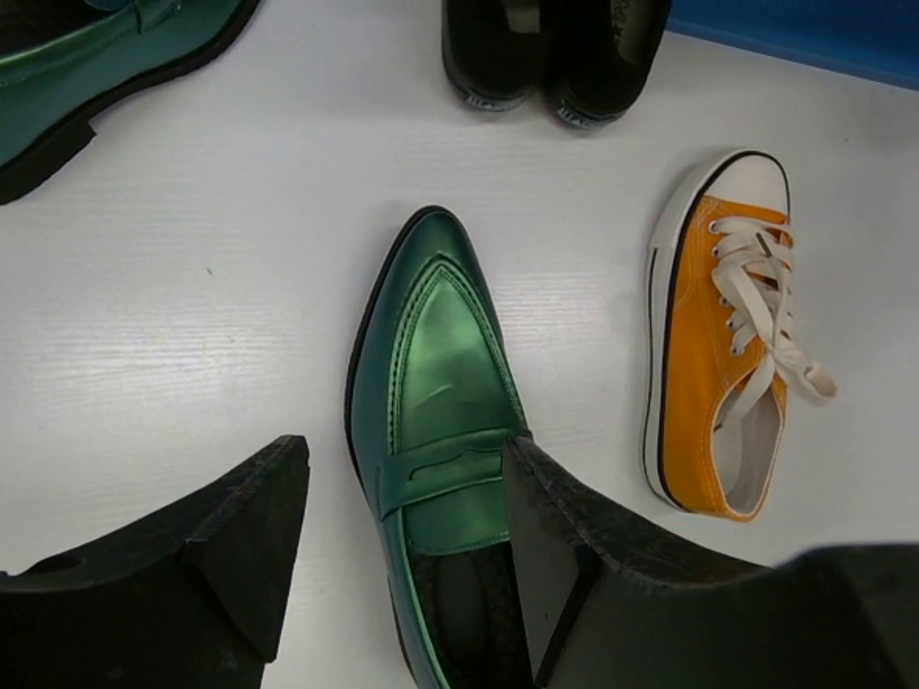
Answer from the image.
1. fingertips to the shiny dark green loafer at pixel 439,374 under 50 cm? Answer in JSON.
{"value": true}
